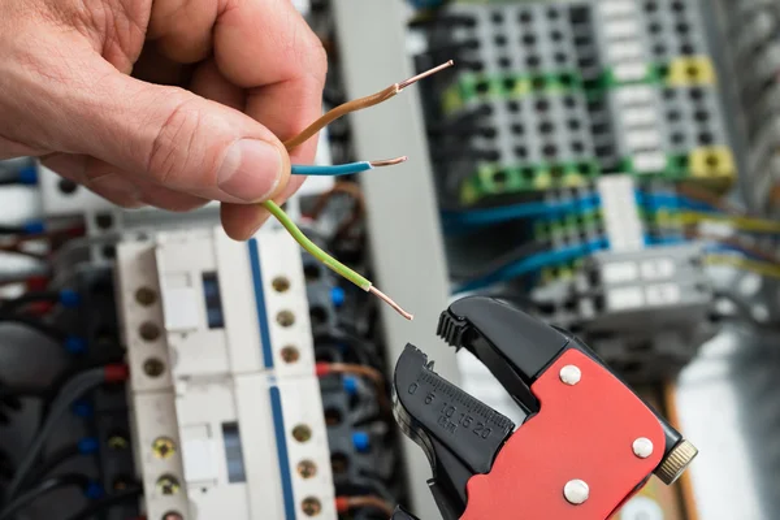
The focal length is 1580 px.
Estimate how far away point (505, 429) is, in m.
0.42
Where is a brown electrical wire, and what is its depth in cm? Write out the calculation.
Pixel: (359, 105)
Edge pixels: (285, 143), (451, 60)
Size in pixels = √((451 - 285)² + (143 - 60)²) = 186 px
True size ≈ 4.9 cm
Distance from the camera = focal length × true size / size in pixels = 1580 × 4.9 / 186 = 41.6 cm
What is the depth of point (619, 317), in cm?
56.9
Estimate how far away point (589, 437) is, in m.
0.42
